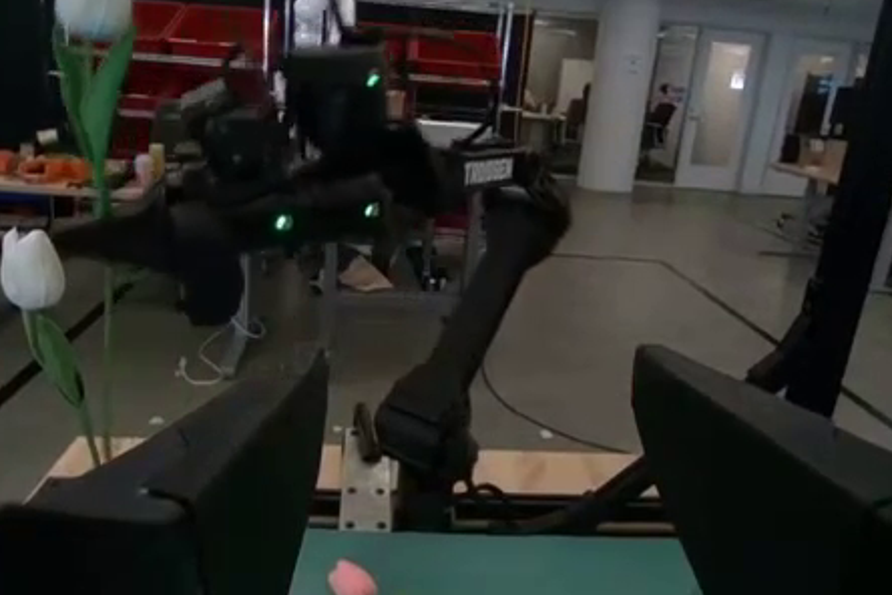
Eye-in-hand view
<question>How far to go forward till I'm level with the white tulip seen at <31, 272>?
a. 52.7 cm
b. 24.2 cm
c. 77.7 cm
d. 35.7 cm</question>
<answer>b</answer>
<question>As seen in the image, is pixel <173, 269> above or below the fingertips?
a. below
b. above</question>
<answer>b</answer>
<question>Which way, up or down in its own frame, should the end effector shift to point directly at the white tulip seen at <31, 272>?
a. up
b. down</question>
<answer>b</answer>
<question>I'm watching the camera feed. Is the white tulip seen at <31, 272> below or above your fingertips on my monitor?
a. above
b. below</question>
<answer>a</answer>
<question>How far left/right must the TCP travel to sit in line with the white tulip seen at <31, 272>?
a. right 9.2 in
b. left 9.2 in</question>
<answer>b</answer>
